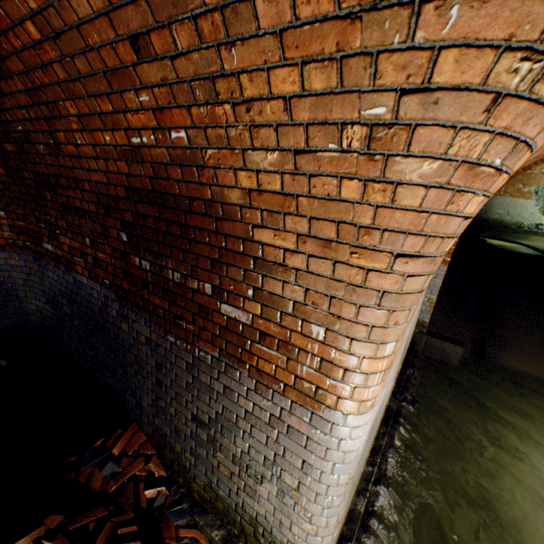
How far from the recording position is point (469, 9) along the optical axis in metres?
0.65

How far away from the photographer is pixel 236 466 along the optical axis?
2.08 metres

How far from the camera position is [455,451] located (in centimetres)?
399

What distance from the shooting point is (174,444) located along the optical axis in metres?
2.54

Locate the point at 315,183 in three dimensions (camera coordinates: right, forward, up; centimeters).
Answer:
(18, 113, 37)

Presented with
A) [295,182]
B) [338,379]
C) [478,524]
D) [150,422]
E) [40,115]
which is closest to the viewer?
[295,182]

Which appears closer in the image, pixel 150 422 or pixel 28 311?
pixel 150 422

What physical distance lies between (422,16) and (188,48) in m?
0.83

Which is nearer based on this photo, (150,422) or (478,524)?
(150,422)

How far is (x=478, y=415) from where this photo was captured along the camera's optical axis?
190 inches

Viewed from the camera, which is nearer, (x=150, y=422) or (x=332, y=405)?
(x=332, y=405)

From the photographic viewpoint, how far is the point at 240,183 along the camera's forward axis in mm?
1353

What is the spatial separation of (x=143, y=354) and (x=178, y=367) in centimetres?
51

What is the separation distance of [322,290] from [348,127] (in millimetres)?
715

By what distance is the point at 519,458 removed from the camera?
13.7 feet

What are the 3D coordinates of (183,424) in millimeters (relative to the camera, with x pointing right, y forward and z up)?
(-781, 2393, -1342)

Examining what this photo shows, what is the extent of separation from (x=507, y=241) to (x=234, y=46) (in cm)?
1795

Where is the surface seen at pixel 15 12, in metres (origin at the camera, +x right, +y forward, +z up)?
(-1.32, 1.41, 1.34)

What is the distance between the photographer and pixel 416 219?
102cm

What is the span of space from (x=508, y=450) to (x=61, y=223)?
702 centimetres

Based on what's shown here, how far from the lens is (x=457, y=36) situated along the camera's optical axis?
69 cm

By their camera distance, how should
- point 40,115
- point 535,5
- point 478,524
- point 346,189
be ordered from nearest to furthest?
1. point 535,5
2. point 346,189
3. point 40,115
4. point 478,524

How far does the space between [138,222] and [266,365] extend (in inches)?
56.1
